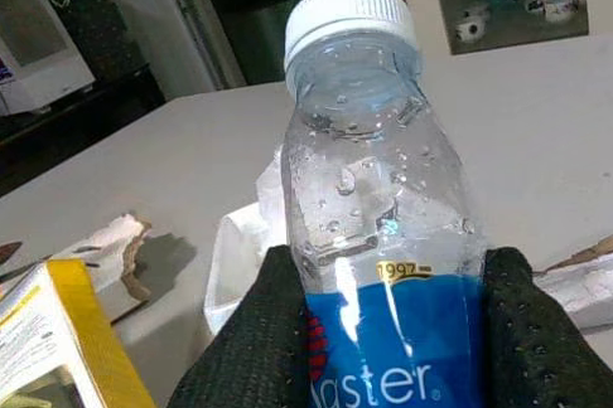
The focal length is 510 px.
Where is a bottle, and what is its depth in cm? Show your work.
Pixel: (387, 243)
Edges: (297, 265), (483, 256)
Size in the image = sqrt((483 - 297)^2 + (265 - 256)^2) = 186 px
Real size: about 3.2 cm
Depth = focal length * real size / size in the image = 510 * 3.2 / 186 = 8.8 cm
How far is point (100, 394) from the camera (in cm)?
16.9
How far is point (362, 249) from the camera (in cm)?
8.0
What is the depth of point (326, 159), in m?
0.091
